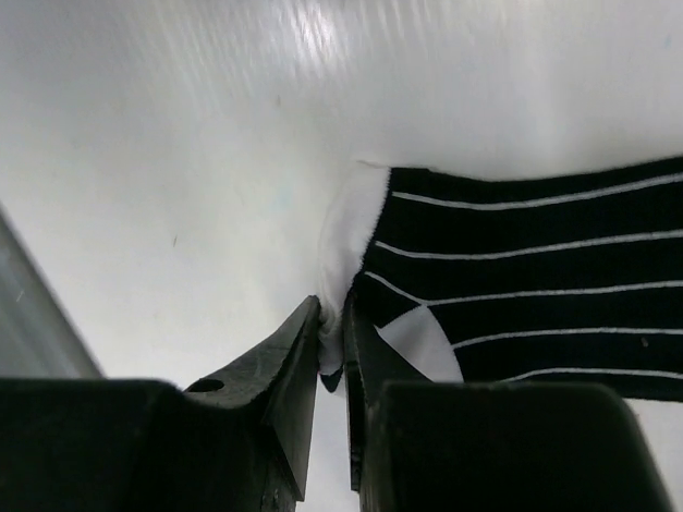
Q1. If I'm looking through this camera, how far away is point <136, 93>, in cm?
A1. That's 14.3 centimetres.

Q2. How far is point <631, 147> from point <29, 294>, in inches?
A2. ~9.5 inches

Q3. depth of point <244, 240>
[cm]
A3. Around 15.8 centimetres.

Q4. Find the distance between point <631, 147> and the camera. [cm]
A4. 11.5 centimetres or so.

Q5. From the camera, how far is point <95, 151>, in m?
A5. I'd estimate 0.157 metres.

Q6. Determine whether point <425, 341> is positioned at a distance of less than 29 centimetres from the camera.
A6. yes

